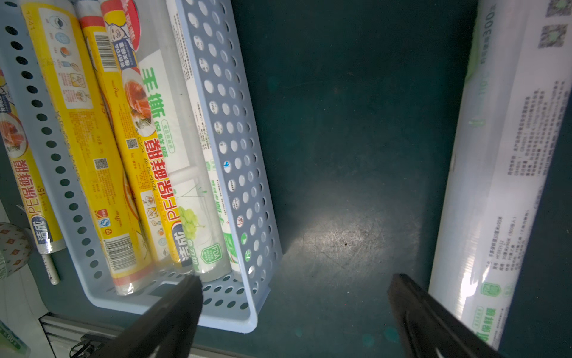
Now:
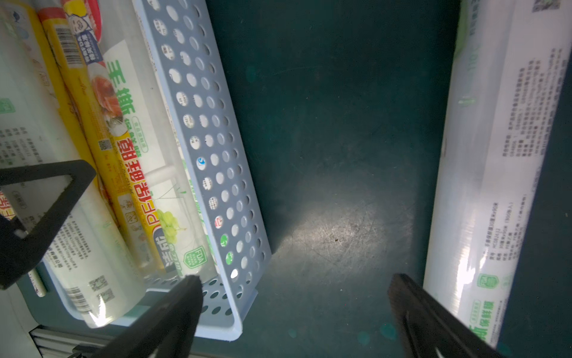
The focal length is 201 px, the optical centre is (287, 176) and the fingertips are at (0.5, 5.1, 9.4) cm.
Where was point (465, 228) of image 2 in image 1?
[470, 239]
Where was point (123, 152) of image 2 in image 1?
[149, 151]
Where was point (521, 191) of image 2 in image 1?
[524, 207]
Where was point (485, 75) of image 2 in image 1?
[494, 101]
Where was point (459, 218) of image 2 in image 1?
[465, 229]
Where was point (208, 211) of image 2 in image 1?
[232, 211]
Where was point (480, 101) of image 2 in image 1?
[489, 123]
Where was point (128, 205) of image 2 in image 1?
[149, 201]
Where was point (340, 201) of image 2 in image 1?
[351, 207]
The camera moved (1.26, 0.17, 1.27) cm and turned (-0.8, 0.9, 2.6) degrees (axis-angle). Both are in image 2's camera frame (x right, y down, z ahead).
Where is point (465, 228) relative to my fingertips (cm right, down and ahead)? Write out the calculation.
Match in image 1: (470, 239)
Lens distortion: small
With the camera's turn undone = (470, 239) rotated by (0.8, -0.9, -2.6) degrees = (466, 227)
Disparity in x = 466 - 465 = 1 px, too small to triangulate
Depth by eye ≈ 13.4 cm
Right of the camera ≈ 11.9 cm
Down from the camera ≈ 3.3 cm
Offset = (right, down, depth) - fingertips = (11.9, 3.3, 13.4) - (0.5, 5.1, 9.4) = (11.4, -1.8, 4.0) cm
Between the fingers? no
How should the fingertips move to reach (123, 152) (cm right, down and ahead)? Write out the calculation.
Match in image 1: (149, 151)
Lens distortion: small
With the camera's turn undone = (149, 151) rotated by (0.8, -0.9, -2.6) degrees = (143, 154)
Disparity in x = 143 - 123 = 20 px
Pixels from centre = 143 - 287 = -144 px
Depth = (focal length × move right - pixels from centre × move ahead) / disparity = (201 × 1.26 - (-144) × 1.27) / 20 = (253.26 - (-182.88)) / 20 = 436.14 / 20 = 21.8 cm
Right of the camera ≈ -18.0 cm
Down from the camera ≈ -2.4 cm
Offset = (right, down, depth) - fingertips = (-18.0, -2.4, 21.8) - (0.5, 5.1, 9.4) = (-18.5, -7.5, 12.4) cm
Between the fingers? no
